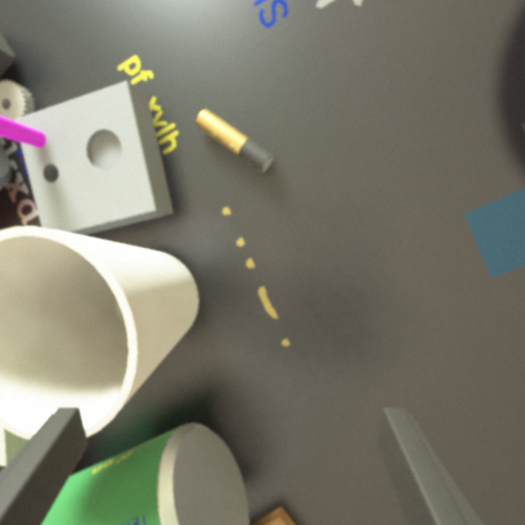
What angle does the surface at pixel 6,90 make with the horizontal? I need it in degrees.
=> 0 degrees.
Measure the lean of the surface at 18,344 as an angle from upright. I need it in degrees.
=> 8 degrees.
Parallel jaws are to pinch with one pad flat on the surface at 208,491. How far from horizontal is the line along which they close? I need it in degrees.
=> 0 degrees.
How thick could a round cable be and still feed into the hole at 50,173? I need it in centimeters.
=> 1.0 cm.
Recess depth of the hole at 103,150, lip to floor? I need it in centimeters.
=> 0.4 cm.
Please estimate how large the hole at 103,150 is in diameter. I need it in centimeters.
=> 2.1 cm.
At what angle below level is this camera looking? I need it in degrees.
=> 78 degrees.
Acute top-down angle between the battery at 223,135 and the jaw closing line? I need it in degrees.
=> 35 degrees.
